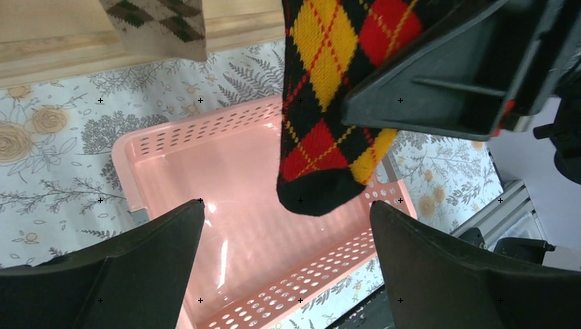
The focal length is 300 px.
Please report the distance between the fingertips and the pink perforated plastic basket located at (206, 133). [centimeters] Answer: 21.2
